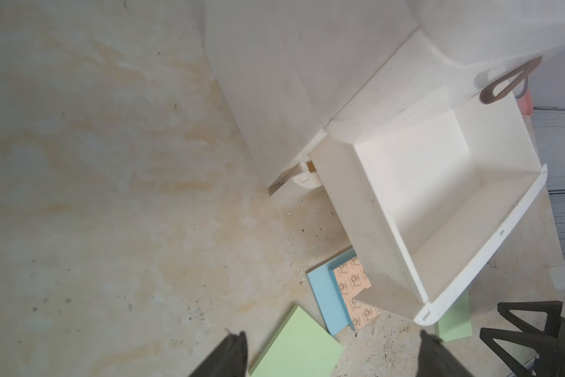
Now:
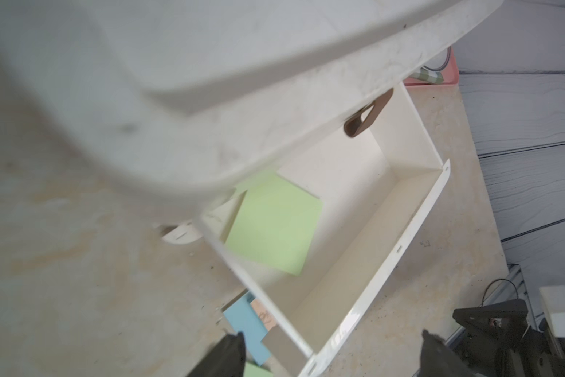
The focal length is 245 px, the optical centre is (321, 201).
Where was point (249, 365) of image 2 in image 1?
[322, 333]
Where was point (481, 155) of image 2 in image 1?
[550, 191]
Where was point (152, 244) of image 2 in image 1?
[261, 196]
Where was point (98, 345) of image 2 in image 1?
[208, 271]
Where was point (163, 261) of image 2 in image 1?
[266, 213]
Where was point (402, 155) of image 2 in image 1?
[494, 157]
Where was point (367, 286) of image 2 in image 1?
[473, 258]
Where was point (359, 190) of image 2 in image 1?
[447, 183]
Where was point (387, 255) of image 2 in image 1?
[490, 235]
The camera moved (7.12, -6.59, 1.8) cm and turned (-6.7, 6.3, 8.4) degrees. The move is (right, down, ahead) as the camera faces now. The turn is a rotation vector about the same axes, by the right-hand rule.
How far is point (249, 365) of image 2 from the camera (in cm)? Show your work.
In image 1: (322, 333)
Lens distortion: small, but non-square pixels can throw off triangulation
Depth ≈ 28.2 cm
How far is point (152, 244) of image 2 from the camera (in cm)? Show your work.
In image 1: (261, 196)
Lens distortion: small
Corrected for the turn = (261, 196) rotated by (6.7, -6.3, -8.4) degrees = (229, 178)
Shift in x = 229 - 152 = 77 px
Pixels from centre = 229 - 321 = -92 px
Depth = (focal length × move right - pixels from centre × move ahead) / shift = (245 × 7.12 - (-92) × 1.8) / 77 = (1744.4 - (-165.6)) / 77 = 1910 / 77 = 24.8 cm
